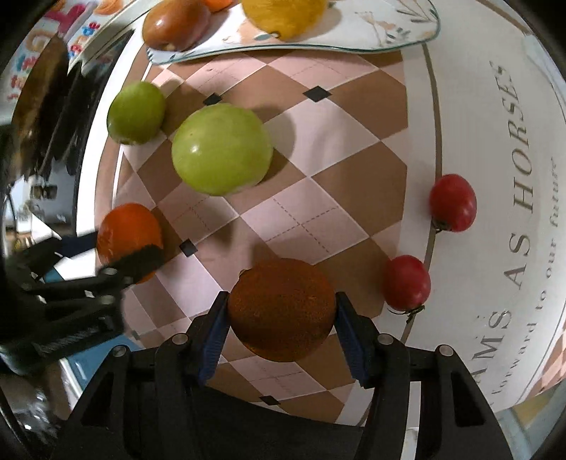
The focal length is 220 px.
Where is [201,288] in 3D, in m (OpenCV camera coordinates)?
(-0.072, 0.043, 0.182)

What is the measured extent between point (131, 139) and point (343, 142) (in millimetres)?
179

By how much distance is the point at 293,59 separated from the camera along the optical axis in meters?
0.136

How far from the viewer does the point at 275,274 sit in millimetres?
103

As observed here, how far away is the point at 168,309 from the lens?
198 mm

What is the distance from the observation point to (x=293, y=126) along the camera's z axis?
145 mm

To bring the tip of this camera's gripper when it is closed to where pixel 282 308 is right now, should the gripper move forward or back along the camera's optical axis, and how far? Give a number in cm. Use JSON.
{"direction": "back", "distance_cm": 3.8}

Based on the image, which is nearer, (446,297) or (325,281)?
(325,281)

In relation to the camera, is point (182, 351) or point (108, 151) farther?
point (108, 151)

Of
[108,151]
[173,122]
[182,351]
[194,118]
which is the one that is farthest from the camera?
[108,151]

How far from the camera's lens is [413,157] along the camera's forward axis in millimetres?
124

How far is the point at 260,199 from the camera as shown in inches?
6.23

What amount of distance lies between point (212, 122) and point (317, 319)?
0.112 metres

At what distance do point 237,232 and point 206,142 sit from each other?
0.079 meters

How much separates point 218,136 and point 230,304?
87 mm

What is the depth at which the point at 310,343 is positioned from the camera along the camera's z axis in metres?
0.092

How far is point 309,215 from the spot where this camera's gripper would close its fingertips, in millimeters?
60

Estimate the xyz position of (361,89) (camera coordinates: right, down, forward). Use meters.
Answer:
(0.060, -0.113, 0.127)

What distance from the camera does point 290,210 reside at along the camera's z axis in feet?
0.502

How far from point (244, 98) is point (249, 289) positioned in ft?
0.496

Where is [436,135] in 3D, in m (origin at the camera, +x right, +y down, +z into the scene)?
(0.113, -0.076, 0.116)

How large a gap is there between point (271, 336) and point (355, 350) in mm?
37

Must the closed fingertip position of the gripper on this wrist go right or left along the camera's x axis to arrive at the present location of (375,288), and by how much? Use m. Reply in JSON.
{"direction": "right", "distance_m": 0.065}

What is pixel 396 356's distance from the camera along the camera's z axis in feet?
0.198

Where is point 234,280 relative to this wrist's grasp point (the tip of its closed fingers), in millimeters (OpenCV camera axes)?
(-39, -4, 42)

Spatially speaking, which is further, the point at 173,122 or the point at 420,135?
the point at 173,122

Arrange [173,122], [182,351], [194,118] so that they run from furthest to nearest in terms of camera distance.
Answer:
[173,122]
[194,118]
[182,351]
